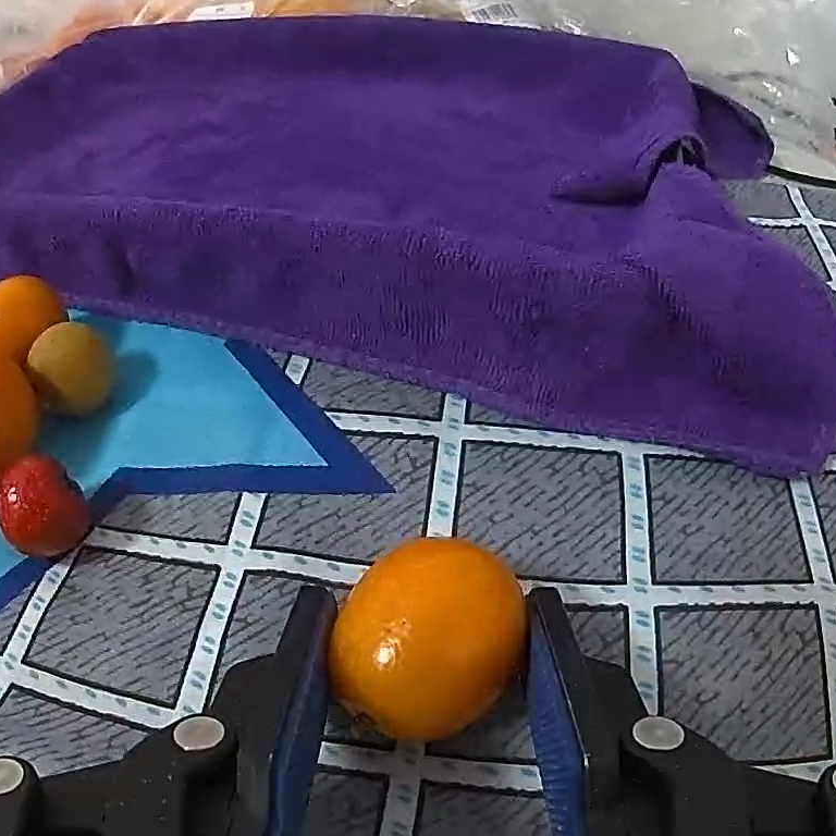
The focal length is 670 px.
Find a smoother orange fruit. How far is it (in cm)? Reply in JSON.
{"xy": [429, 636], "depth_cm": 9.7}
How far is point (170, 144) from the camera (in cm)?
26.8
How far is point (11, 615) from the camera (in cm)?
12.4
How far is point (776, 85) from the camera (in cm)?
31.0
